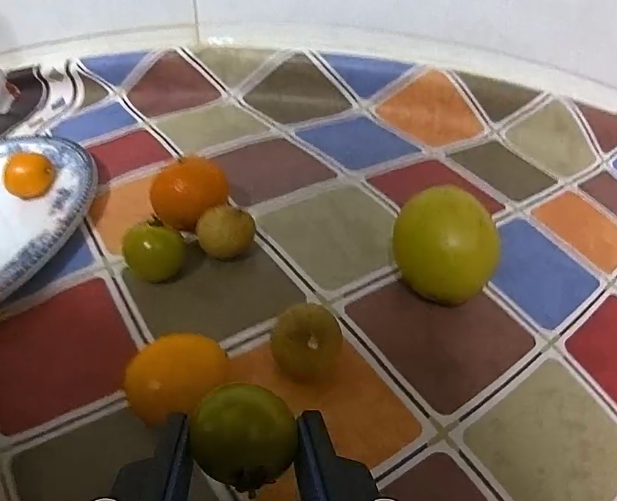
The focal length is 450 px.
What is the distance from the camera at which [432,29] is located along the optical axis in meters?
0.346

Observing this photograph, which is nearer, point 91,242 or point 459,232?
point 459,232

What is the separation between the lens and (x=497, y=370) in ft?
0.590

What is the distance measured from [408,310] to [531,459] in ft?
0.286

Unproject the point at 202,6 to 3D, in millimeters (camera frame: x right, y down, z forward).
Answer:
(-85, -218, 351)

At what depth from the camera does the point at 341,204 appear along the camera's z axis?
261 mm

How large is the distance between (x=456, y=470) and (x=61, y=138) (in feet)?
1.073

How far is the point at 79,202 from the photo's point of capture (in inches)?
9.24

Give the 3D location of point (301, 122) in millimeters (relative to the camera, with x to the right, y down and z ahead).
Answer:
(-4, -99, 341)

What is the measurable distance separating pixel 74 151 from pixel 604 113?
1.439 ft

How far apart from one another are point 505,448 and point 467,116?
0.273m

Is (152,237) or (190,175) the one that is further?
(190,175)

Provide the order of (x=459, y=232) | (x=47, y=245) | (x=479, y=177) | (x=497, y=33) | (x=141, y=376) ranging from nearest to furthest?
(x=141, y=376)
(x=459, y=232)
(x=47, y=245)
(x=479, y=177)
(x=497, y=33)

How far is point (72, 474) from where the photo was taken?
0.132m

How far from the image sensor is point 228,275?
0.213 m

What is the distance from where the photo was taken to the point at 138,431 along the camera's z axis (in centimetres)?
14.9

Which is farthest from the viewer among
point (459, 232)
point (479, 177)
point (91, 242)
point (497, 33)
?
point (497, 33)

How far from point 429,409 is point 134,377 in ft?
0.366

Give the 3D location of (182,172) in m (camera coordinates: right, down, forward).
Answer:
(-0.063, -0.040, 0.220)

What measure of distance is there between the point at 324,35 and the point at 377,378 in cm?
29.9

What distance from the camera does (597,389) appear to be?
0.173 meters

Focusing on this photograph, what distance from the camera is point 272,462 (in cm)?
9.7

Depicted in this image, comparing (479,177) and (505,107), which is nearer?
(479,177)
